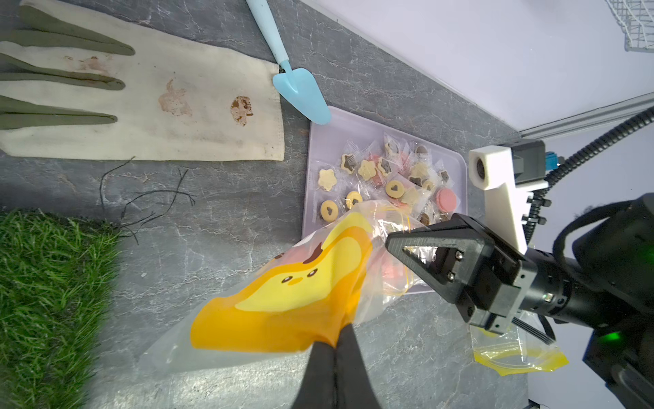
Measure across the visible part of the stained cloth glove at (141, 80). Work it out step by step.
True size: about 13.4 cm
Edges: (141, 159), (142, 26)
Size in the image = sqrt((142 - 141)^2 + (159 - 26)^2) = 133 px
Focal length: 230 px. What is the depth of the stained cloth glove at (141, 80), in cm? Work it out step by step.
Depth = focal length * true size / size in the image = 230 * 13.4 / 133 = 23.2 cm
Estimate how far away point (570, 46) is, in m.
0.429
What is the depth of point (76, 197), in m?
0.221
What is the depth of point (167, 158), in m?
0.254
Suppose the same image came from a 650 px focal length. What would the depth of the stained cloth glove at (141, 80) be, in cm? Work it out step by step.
Depth = focal length * true size / size in the image = 650 * 13.4 / 133 = 65.5 cm
